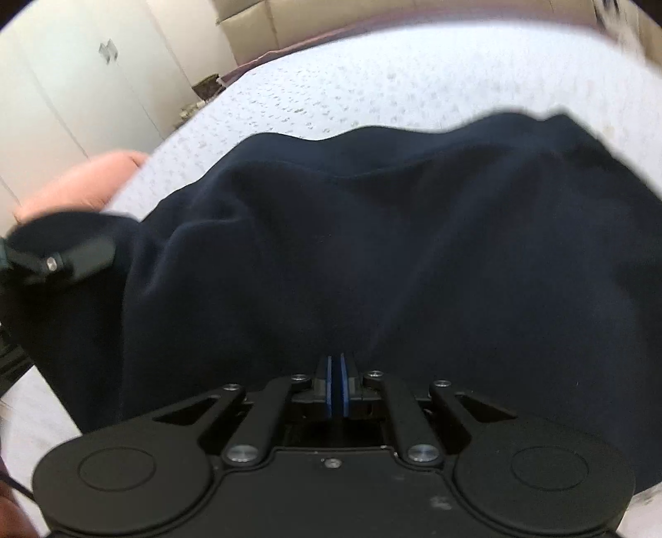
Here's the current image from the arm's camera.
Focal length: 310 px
Along the camera's viewing axis, the spot at pixel column 218, row 133 is 61.5 cm out.
Along the camera's viewing axis, the spot at pixel column 384, row 94 is 45.2 cm out.
Along the camera's viewing axis, the spot at pixel column 194, row 120 is 82.3 cm out.
Along the camera's viewing axis, the spot at pixel column 314, row 37 is 102.9 cm out.
Along the camera's viewing axis, the spot at pixel column 198, row 109 is 133.8 cm out.
Along the camera's viewing axis, the spot at pixel column 301, row 130 is 45.2 cm out.
The spot at pixel column 106, row 131 has a depth from the camera of 101.7 cm.
The distance separating the spot at pixel column 301, row 130 and the spot at pixel column 194, row 120 is roughly 62.4 cm.
